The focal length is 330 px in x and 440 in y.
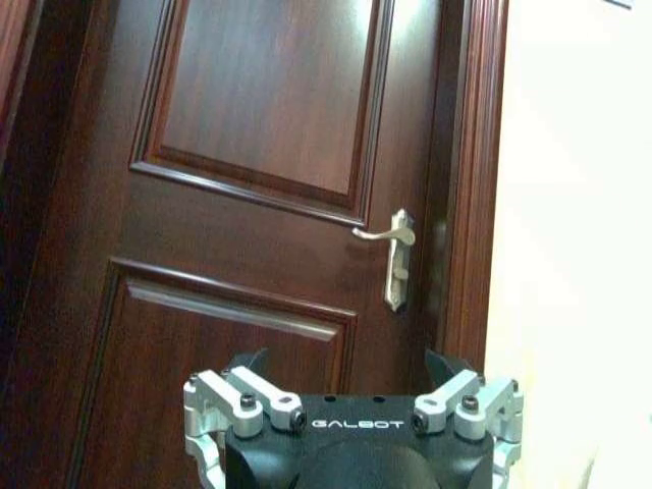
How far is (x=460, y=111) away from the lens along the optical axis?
1.968ft

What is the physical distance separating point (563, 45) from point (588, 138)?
144 millimetres

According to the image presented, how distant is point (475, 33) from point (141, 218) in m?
0.658

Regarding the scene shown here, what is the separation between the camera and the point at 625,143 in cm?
63.3

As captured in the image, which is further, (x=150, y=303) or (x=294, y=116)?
(x=294, y=116)

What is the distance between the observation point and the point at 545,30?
63.5cm

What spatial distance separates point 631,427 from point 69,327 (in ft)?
3.206

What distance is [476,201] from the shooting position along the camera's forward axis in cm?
56.0

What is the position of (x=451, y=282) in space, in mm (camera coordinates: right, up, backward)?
(201, -42, -551)

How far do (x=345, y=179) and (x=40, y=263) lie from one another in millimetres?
543

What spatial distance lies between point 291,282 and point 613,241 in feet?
1.966

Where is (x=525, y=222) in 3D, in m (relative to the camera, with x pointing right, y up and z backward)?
(0.346, 0.036, -0.589)

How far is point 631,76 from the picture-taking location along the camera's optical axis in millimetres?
651

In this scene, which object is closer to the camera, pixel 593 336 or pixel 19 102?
pixel 19 102

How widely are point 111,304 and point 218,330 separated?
0.185m

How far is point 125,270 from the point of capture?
0.581 meters

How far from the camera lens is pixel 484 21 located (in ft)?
1.970

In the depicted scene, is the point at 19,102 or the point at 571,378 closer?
the point at 19,102

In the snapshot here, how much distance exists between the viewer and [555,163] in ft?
1.996

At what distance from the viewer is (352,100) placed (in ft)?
2.209

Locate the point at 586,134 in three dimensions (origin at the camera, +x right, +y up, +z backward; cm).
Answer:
(48.3, 16.3, -62.4)
